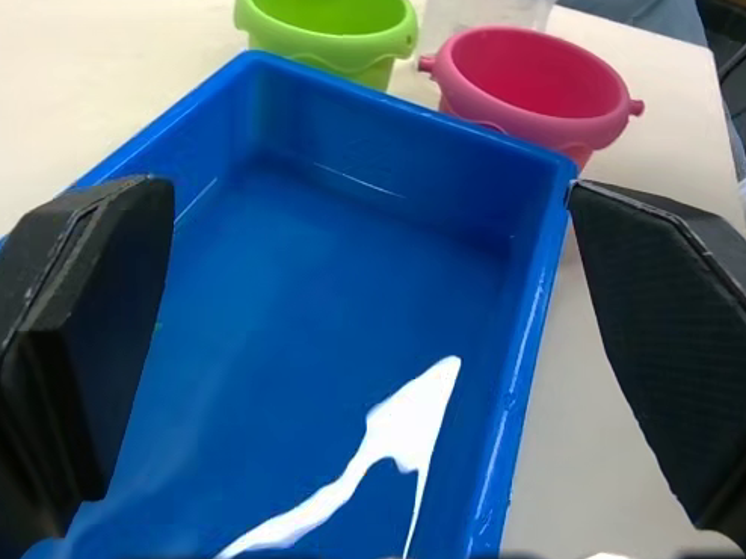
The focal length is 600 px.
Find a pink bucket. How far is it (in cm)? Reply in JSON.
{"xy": [529, 85], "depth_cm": 40.2}
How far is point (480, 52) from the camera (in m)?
0.390
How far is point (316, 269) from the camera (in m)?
0.319
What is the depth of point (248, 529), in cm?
22.0
